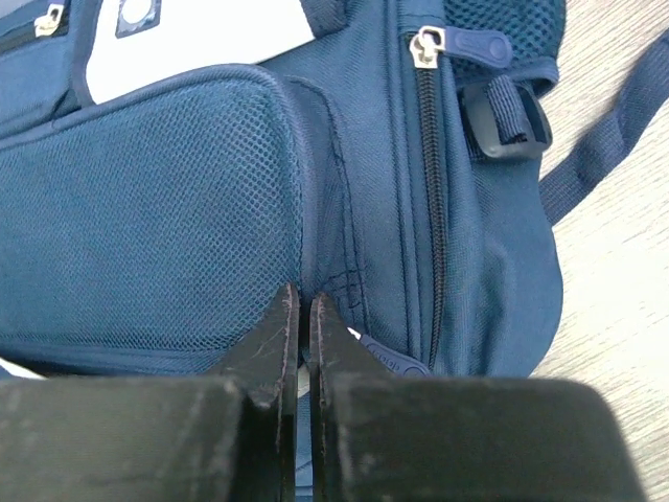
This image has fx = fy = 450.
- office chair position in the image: not in this picture
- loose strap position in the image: (617, 131)
